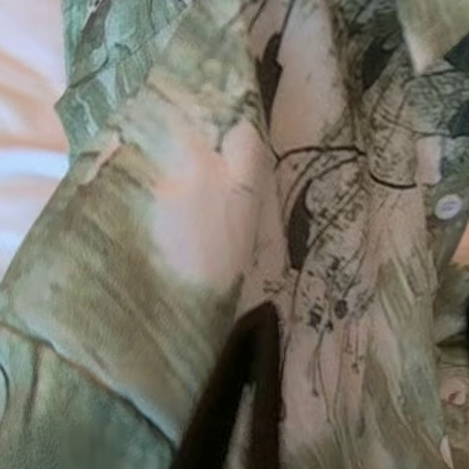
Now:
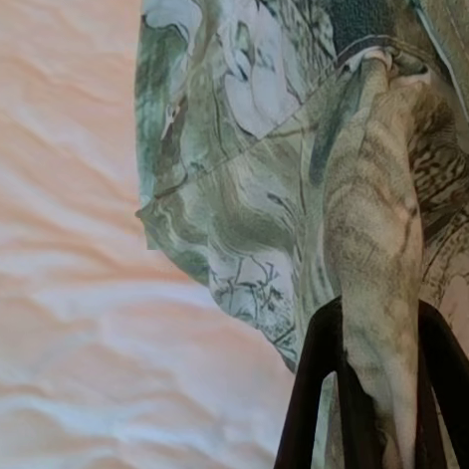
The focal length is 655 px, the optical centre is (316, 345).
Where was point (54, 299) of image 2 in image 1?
out of view
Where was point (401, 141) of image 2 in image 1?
moved
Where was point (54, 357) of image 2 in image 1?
out of view
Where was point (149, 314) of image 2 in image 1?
[11, 195]
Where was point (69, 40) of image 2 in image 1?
out of view
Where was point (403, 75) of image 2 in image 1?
out of view
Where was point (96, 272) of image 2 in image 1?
out of view
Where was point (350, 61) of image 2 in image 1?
out of view
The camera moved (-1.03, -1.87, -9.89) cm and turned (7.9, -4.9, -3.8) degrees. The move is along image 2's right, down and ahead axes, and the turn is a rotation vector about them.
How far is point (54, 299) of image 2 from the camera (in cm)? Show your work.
Same point in image 1: out of view, so can't triangulate
Depth ≈ 47.5 cm
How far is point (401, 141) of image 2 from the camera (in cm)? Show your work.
Same point in image 1: it moved, so can't triangulate
Depth ≈ 10.4 cm
